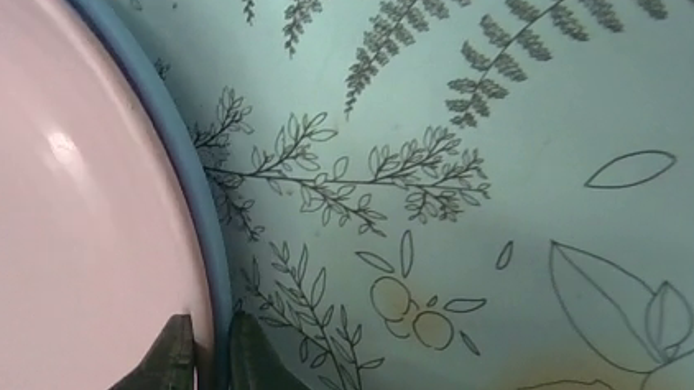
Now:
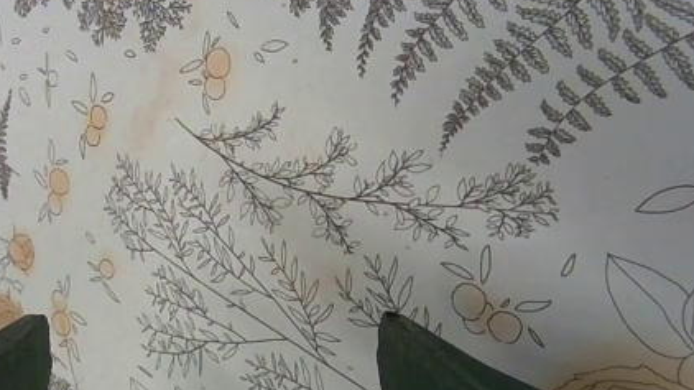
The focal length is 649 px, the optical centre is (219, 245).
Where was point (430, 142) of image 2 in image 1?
[333, 102]
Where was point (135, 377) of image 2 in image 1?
hidden
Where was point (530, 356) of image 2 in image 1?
[464, 366]
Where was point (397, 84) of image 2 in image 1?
[290, 30]
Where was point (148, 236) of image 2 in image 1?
hidden
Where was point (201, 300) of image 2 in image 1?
hidden
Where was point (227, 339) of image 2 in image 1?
hidden
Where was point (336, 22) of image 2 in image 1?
out of view
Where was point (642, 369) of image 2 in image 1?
[597, 384]
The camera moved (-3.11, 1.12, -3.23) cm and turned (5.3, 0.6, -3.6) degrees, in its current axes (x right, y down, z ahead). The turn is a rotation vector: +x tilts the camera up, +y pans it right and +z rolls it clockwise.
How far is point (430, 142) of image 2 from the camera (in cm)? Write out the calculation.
Same point in image 1: (333, 102)
Lens distortion: small
Without the rotation = (333, 102) rotated by (-5.3, -0.6, 3.6) degrees = (331, 171)
Parallax in x = 331 - 430 = -99 px
Pixels from centre = 331 - 219 = 112 px
Depth = (focal length × move right - pixels from centre × move ahead) / parallax = (649 × (-3.11) - 112 × (-3.23)) / (-99) = (-2018.39 - (-361.76)) / (-99) = -1656.63 / (-99) = 16.7 cm
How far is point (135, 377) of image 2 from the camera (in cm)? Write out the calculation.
Same point in image 1: hidden, so can't triangulate
Depth ≈ 25.2 cm
